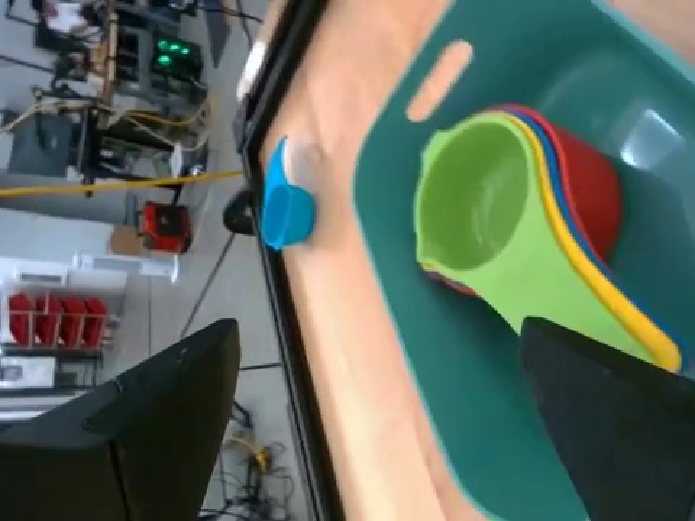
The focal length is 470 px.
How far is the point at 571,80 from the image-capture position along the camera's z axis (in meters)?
0.243

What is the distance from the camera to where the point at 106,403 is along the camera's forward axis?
2.63 inches

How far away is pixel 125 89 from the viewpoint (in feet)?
12.761

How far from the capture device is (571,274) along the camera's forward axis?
17.1cm

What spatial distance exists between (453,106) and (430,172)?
1.73 inches

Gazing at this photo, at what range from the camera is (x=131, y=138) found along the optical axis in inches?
152.46

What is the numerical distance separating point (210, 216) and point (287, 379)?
3366 mm

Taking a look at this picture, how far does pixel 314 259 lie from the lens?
0.464 m

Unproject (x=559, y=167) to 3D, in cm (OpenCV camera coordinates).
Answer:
(8.4, -3.7, 18.7)

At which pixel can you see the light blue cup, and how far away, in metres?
(285,214), 0.480 metres

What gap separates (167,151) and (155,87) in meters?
0.585

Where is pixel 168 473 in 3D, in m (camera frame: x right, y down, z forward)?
(-0.028, 0.033, 0.072)

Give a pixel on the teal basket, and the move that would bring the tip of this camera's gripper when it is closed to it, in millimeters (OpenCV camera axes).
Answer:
(453, 420), offset (37, 48, 89)

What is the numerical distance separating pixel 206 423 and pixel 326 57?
0.474m

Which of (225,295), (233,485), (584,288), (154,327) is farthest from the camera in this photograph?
(154,327)

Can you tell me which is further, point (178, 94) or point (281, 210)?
point (178, 94)

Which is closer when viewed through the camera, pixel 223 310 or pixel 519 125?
pixel 519 125

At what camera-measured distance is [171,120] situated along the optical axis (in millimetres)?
3940

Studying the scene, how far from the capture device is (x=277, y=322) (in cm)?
48.3
